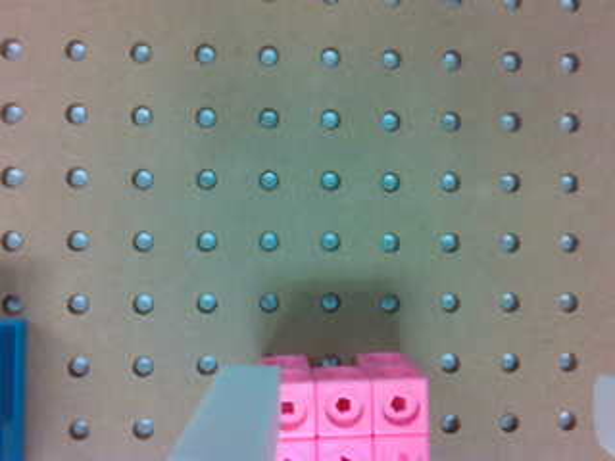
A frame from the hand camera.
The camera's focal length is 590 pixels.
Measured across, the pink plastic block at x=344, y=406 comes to 0.019 m.
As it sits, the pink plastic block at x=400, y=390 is 0.040 m tall.
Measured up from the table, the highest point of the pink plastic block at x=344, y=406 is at 0.040 m.
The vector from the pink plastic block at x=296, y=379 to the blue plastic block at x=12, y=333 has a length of 0.110 m.
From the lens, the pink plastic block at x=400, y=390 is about 0.207 m away.
